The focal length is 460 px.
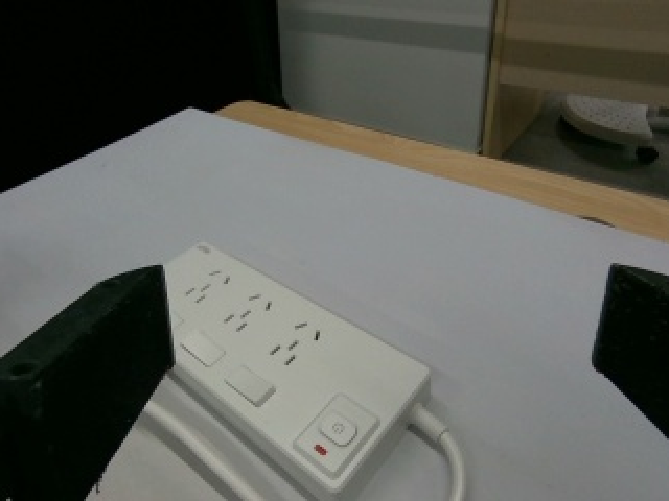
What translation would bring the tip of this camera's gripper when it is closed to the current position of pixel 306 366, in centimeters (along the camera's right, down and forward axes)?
(-2.6, 6.0, 15.0)

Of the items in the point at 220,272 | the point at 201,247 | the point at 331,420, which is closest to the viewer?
the point at 331,420

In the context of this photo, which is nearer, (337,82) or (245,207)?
(245,207)

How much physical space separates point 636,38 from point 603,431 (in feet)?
4.217

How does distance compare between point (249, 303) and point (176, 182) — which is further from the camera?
point (176, 182)

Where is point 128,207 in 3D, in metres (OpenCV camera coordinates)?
(-0.211, -0.044, 0.466)

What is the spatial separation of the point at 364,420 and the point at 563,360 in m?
0.135

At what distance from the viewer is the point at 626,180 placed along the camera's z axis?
1.440 metres

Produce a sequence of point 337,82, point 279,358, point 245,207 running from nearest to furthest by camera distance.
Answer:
point 279,358
point 245,207
point 337,82

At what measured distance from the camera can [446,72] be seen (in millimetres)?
1414

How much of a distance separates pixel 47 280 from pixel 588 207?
19.26 inches

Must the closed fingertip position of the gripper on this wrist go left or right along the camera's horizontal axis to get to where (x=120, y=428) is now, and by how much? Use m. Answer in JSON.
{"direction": "left", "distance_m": 0.046}

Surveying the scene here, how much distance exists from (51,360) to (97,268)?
37.1 cm

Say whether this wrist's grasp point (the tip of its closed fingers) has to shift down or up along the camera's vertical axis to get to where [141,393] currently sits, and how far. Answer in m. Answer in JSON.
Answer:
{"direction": "down", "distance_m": 0.019}

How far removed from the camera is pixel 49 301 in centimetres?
36.6

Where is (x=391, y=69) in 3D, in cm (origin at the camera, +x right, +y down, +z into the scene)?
(19.0, -59.7, 149.3)

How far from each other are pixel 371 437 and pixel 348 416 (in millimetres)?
16

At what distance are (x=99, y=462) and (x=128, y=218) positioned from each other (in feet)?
1.385

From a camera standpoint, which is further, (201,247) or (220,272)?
(201,247)

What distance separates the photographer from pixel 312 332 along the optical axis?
28.1 centimetres

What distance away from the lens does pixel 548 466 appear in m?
0.229

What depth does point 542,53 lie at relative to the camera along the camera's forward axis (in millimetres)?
1282

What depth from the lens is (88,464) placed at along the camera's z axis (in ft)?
0.222

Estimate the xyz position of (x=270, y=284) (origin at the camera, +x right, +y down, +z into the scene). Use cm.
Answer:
(-4.5, 2.4, 31.9)

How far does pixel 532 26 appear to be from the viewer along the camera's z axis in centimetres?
125.4

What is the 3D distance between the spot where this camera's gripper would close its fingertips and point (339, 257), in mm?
261

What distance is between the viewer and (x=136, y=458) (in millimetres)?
254
